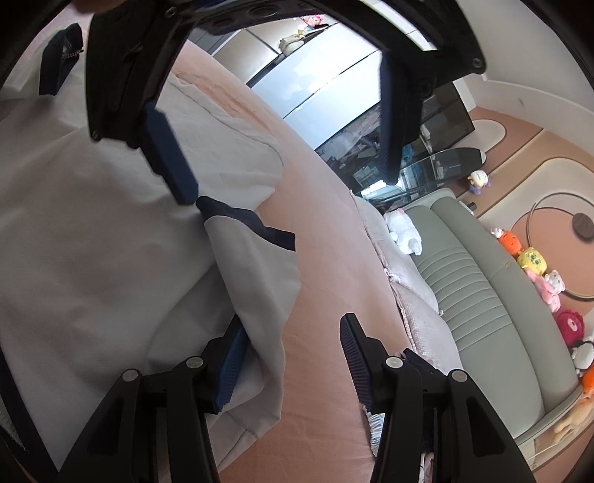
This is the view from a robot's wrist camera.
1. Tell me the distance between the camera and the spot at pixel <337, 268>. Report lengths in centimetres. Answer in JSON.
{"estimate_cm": 38}
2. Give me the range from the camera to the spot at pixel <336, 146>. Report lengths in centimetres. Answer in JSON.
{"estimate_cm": 184}
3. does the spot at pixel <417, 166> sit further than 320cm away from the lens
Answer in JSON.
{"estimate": false}
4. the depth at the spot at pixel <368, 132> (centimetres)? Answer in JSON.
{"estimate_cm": 174}
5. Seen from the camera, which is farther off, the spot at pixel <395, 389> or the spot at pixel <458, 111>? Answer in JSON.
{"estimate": "spot at pixel <458, 111>"}
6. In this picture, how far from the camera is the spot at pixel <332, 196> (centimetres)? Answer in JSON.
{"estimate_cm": 74}
